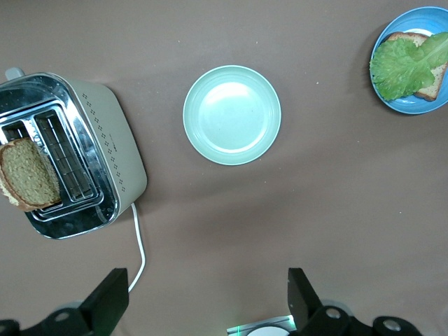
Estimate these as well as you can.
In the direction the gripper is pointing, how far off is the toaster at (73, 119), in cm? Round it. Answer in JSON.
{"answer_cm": 24}
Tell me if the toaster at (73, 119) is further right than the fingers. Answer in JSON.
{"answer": false}
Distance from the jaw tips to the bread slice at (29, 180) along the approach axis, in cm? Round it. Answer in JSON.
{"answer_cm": 23}
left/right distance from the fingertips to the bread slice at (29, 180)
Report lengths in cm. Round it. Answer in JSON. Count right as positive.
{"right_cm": -28}
